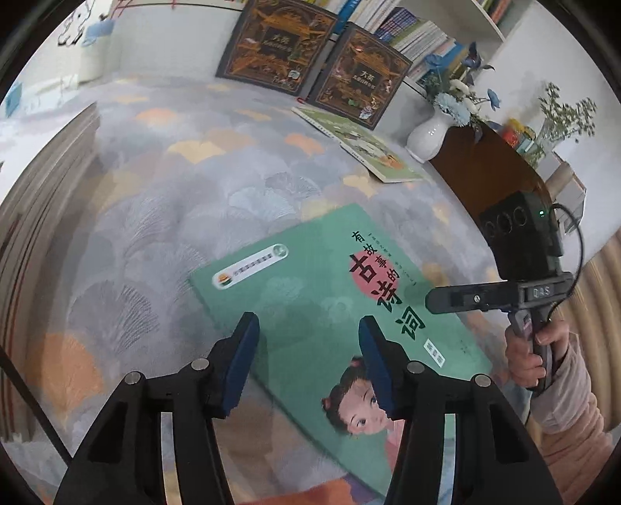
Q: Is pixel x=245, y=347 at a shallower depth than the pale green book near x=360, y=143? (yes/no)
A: Yes.
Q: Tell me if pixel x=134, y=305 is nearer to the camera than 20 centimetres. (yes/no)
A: Yes.
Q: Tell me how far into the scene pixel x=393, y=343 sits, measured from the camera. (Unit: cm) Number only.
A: 9.2
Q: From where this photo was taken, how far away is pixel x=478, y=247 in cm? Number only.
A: 39.3
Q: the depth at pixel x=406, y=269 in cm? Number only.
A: 22.3
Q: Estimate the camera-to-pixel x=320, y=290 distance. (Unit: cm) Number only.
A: 16.5
